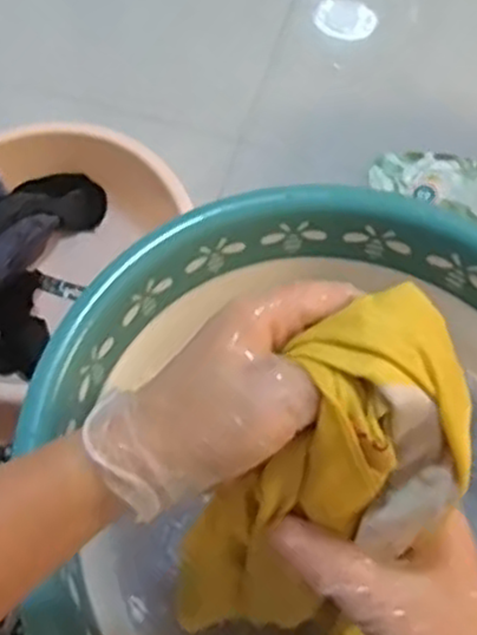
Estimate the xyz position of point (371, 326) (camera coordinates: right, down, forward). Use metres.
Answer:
(0.051, 0.002, 0.320)

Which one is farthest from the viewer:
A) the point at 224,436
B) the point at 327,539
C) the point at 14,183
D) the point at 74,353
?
the point at 14,183

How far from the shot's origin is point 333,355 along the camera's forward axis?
318 mm

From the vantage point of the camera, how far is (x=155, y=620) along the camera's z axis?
51.8cm

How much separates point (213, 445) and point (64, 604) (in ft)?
0.616

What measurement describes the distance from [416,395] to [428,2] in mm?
1879

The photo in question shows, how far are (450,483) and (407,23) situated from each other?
2.009 meters

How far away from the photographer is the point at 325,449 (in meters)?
0.322

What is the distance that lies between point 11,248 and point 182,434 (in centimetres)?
59.1

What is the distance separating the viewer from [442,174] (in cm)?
95.4

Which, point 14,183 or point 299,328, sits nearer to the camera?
point 299,328

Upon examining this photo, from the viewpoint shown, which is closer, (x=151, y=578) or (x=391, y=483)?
(x=391, y=483)

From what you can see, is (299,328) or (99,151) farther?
(99,151)

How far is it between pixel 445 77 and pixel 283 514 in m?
1.926

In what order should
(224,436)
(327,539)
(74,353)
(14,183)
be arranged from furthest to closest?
(14,183) > (74,353) > (327,539) > (224,436)

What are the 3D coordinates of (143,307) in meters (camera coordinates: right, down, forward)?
(-0.064, -0.008, 0.530)

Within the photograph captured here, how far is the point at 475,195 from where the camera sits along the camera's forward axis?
0.948 meters

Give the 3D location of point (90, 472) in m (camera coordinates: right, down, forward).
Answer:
(-0.059, 0.060, 0.320)

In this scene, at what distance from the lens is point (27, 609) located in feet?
1.379

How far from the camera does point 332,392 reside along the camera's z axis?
1.014 feet

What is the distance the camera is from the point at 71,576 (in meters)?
0.465

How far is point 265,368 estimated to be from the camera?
1.042 feet

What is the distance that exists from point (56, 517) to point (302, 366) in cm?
11.4
